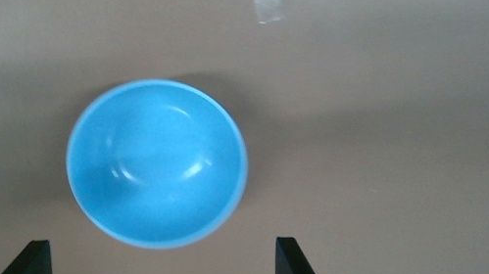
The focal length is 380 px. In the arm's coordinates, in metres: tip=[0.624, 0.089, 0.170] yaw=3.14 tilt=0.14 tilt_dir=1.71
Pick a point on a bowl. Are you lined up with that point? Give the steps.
Bowl: pixel (157, 155)
Where the gripper would land: (173, 132)
Error right in the picture ≈ -0.015 m
Error up in the picture ≈ -0.020 m
Picture right, in the arm's axes = (cos(yaw), sin(yaw)) = (cos(3.14), sin(3.14)) = (-1.000, 0.002)
Picture up, in the arm's axes = (-sin(yaw), cos(yaw)) = (-0.002, -1.000)
Move = error right × picture right + error up × picture up = -0.015 × (-1.000, 0.002) + (-0.020) × (-0.002, -1.000) = (0.015, 0.020) m
Goal = tip + move = (0.624, 0.089) + (0.015, 0.020) = (0.639, 0.109) m
Length of the move = √(0.015² + 0.020²) = 0.025 m
Lined up (within 0.02 m)? 0.025 ≥ 0.02, so no
